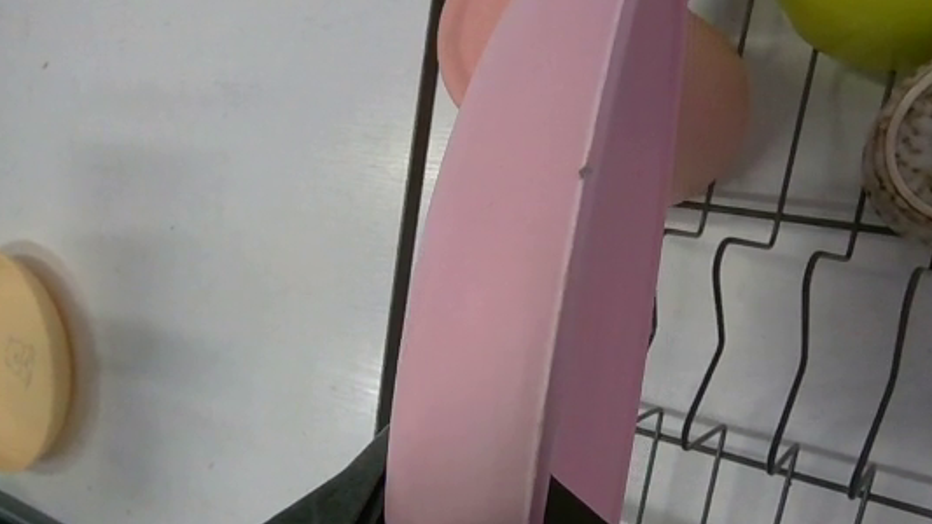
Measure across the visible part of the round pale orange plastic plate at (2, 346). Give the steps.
Physical span ~ 19.4 cm
Edge pixels: (2, 255), (2, 470)
Apparent span = 470 - 255 = 215 px
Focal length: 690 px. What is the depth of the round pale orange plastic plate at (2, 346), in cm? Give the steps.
Depth = focal length * physical span / apparent span = 690 * 19.4 / 215 = 62.3 cm
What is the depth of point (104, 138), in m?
0.537
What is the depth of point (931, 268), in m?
0.286
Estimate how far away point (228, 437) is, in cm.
50.2
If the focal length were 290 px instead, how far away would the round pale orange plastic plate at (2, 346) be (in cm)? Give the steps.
Depth = focal length * physical span / apparent span = 290 * 19.4 / 215 = 26.2 cm
